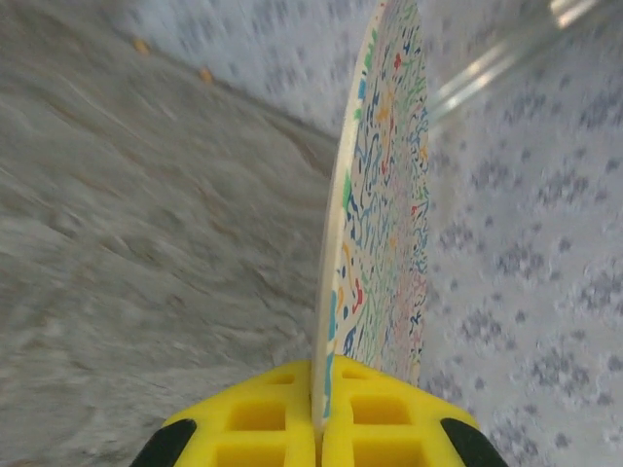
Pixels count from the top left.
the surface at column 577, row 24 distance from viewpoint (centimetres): 41.3
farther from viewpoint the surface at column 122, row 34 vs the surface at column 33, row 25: surface at column 122, row 34
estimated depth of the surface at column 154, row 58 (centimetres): 42.3
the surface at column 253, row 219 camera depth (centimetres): 41.1
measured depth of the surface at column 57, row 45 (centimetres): 35.0
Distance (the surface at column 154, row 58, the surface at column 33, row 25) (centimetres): 11.0
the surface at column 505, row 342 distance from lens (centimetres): 40.3
